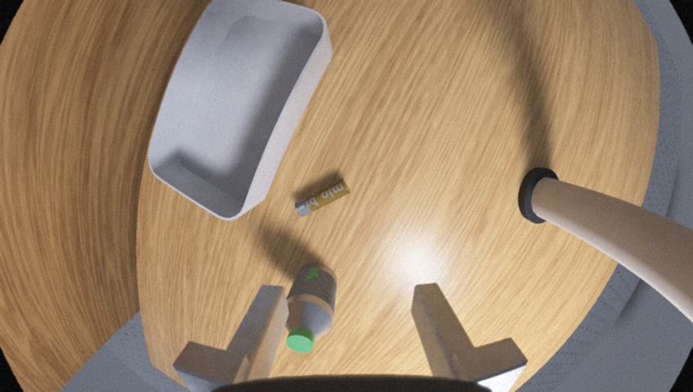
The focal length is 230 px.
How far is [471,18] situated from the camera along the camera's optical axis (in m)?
0.239

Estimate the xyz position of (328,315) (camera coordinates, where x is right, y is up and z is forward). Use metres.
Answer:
(-0.021, -0.136, 0.243)

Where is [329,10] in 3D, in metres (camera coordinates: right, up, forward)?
(-0.023, 0.252, 0.248)

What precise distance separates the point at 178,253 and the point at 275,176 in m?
0.249

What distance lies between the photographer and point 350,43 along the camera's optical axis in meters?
0.260

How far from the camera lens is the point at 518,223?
30.6 centimetres

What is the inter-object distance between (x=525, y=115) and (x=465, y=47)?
5.36 inches

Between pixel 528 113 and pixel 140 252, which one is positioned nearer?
pixel 528 113

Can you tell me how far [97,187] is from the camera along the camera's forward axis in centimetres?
33.3

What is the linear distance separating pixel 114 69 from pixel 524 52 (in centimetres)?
74.9

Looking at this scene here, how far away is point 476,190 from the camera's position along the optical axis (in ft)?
0.975

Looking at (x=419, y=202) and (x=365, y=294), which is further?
(x=365, y=294)

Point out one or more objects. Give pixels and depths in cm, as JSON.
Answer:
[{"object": "bin", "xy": [237, 101], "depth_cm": 27.8}, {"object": "bottle", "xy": [310, 306], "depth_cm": 23.9}, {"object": "battery", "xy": [322, 198], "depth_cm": 28.6}]

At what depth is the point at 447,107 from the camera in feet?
0.899

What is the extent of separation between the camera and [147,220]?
1.082 feet

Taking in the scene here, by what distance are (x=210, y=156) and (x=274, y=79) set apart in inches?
5.59

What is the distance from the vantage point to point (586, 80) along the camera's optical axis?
0.781ft
